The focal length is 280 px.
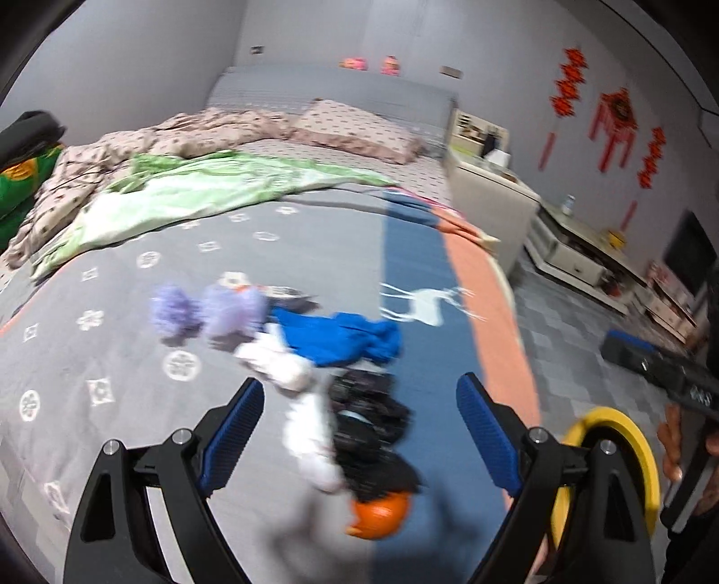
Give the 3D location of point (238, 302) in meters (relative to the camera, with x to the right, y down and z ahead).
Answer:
(-0.133, -0.004, 0.284)

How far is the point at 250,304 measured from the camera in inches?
11.63

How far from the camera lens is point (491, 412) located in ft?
0.28

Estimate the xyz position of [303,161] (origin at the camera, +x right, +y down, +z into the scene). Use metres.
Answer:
(-0.250, -0.645, 1.098)

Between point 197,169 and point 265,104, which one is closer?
point 197,169

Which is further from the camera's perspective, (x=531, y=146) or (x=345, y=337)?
(x=531, y=146)

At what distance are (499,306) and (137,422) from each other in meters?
0.54

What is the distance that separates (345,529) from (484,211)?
1308mm

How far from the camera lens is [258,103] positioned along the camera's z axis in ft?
5.28

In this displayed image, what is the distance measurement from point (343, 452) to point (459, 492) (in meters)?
0.12

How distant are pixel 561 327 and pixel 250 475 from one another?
175.0 centimetres

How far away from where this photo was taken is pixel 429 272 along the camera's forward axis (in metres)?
0.47

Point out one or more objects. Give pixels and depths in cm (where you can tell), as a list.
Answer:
- bed blanket (314, 251): 47.5 cm
- rumpled green sheet (201, 193): 57.5 cm
- black plastic bag (373, 431): 20.6 cm
- yellow bin (650, 479)

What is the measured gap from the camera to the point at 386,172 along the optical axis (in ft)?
3.88

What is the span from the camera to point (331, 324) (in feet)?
1.05

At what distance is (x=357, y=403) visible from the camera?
22.7 cm

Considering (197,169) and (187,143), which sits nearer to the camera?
(197,169)

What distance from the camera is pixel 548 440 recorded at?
0.211ft
